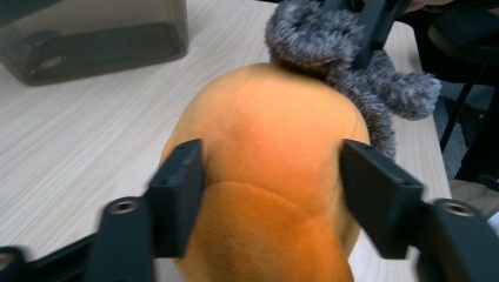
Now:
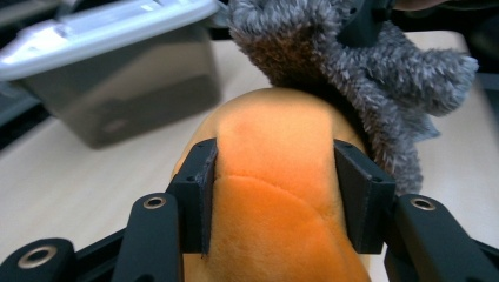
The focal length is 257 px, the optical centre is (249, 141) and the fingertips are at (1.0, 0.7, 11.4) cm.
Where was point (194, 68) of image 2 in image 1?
[158, 13]
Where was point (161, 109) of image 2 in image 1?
[116, 52]
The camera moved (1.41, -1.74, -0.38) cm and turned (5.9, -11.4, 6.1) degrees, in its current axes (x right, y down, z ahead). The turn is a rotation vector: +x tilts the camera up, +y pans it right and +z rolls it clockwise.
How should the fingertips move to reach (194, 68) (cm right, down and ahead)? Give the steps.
Same point in image 1: (158, 13)
Lens distortion: small, but the point shifts too little to triangulate reliably
Depth by eye: about 31.0 cm
Right of the camera = (x - centre x) * depth / focal length = (194 - 249) * 31.0 / 257 = -6.6 cm
Down from the camera = (y - centre y) * depth / focal length = (68 - 141) * 31.0 / 257 = -8.8 cm
Offset = (right, down, depth) - fingertips = (-6.6, -8.8, 31.0) - (1.0, 0.7, 11.4) = (-7.6, -9.5, 19.6) cm
Between the fingers? no
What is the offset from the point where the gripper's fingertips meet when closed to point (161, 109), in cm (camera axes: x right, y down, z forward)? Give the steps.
Same point in image 1: (116, 52)
Lens distortion: small, but the point shifts too little to triangulate reliably
Depth by eye: about 32.9 cm
Right of the camera = (x - centre x) * depth / focal length = (161 - 249) * 32.9 / 257 = -11.3 cm
Down from the camera = (y - centre y) * depth / focal length = (109 - 141) * 32.9 / 257 = -4.1 cm
Offset = (right, down, depth) - fingertips = (-11.3, -4.1, 32.9) - (1.0, 0.7, 11.4) = (-12.3, -4.8, 21.5) cm
Between the fingers? no
